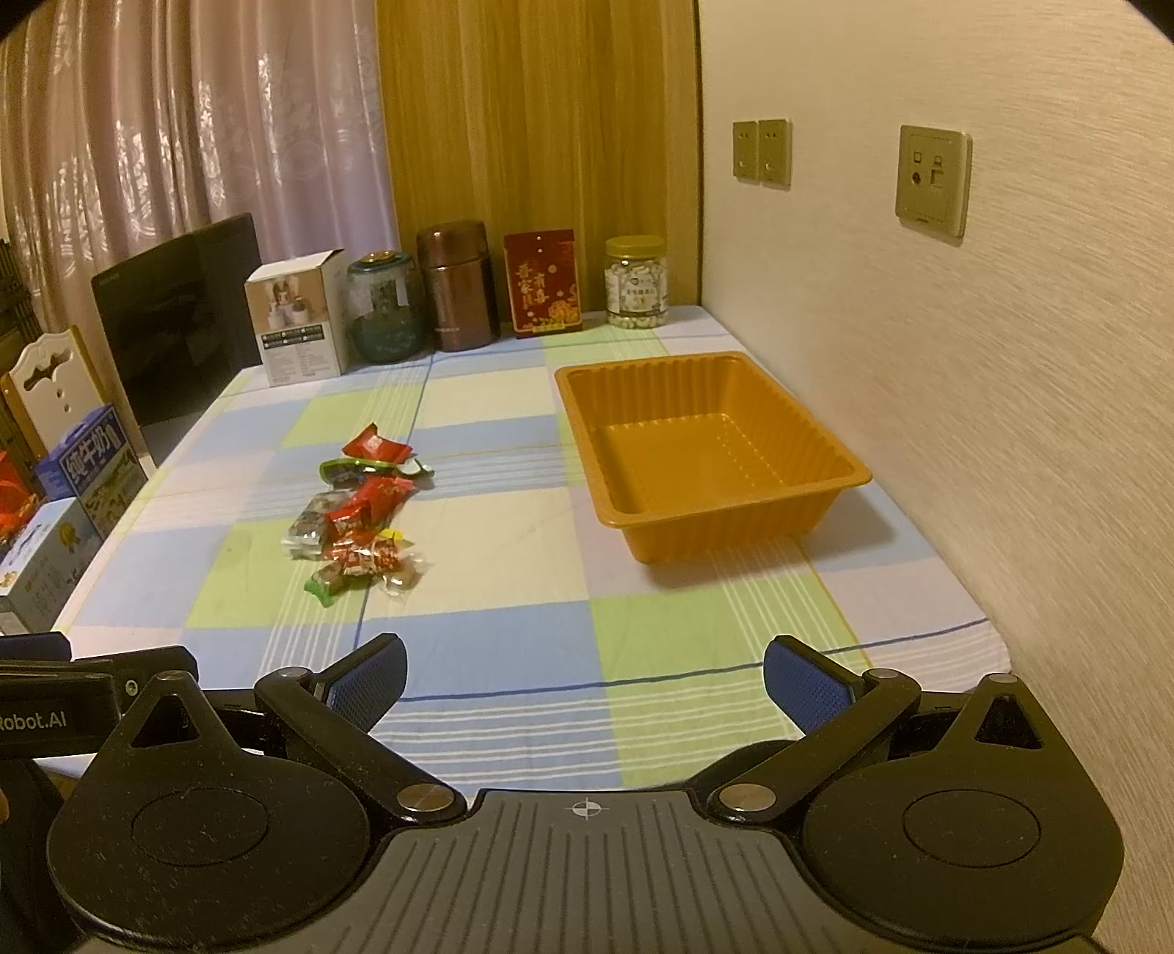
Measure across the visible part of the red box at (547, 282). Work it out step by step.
True span ≈ 10.2 cm
Opposite edges: (508, 286), (576, 280)
Span in the image = √((576 - 508)² + (286 - 280)²) = 68 px
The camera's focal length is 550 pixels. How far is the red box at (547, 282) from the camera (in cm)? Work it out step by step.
Distance = focal length · true span / span in the image = 550 · 10.2 / 68 = 82.5 cm
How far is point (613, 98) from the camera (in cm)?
69.2
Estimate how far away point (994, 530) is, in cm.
32.7
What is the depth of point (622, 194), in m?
0.794
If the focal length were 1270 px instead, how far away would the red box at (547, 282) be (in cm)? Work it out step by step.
Distance = focal length · true span / span in the image = 1270 · 10.2 / 68 = 190.5 cm
